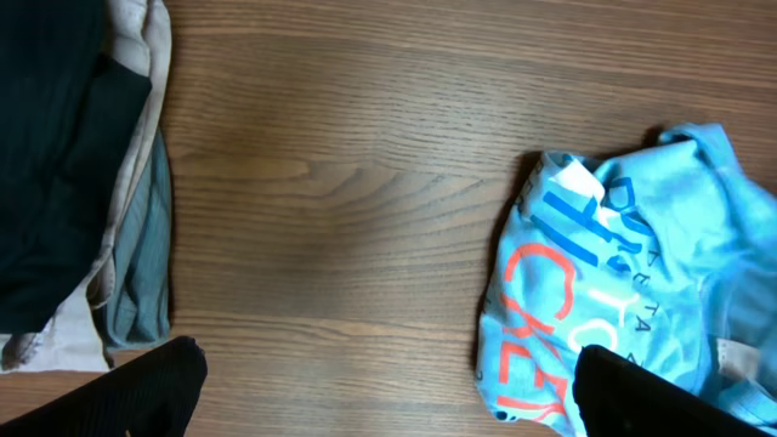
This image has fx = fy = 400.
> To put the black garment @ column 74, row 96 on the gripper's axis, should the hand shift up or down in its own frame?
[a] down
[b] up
b
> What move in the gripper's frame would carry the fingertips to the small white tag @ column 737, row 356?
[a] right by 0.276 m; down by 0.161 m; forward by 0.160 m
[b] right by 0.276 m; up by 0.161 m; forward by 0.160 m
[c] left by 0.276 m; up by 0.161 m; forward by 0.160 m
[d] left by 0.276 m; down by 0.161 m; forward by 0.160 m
a
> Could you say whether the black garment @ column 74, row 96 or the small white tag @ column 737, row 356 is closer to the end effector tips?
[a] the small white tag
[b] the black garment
b
